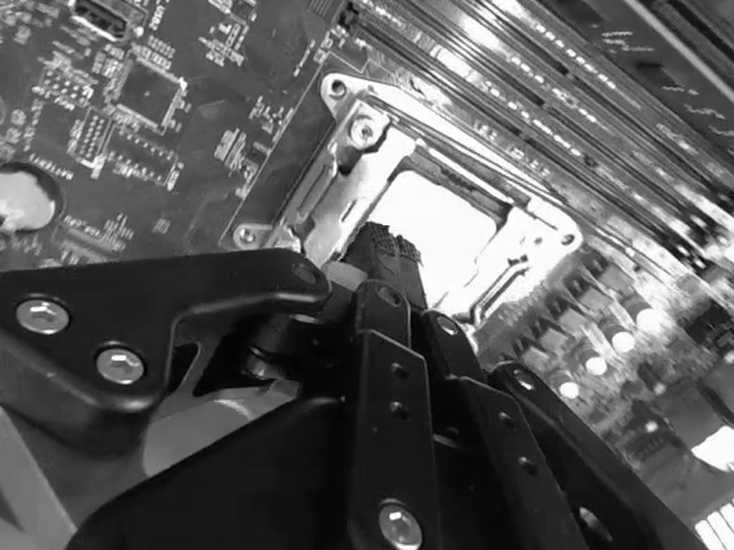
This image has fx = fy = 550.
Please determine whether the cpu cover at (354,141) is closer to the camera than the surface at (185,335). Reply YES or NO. NO.
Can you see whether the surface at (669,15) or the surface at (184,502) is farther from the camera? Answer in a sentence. The surface at (669,15), it's more distant.
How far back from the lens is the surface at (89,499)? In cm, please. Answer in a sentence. It's 6.1 cm away.
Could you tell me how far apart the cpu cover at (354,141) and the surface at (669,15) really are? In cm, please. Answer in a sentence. That's roughly 9.0 cm.
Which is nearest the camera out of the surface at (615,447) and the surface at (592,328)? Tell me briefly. Should be the surface at (592,328).
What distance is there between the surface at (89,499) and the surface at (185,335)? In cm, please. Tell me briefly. Best guess: 2.9 cm.
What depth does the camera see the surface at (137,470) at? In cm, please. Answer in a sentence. It's about 6.7 cm away.
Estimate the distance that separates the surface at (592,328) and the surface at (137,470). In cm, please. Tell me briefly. ~18.7 cm
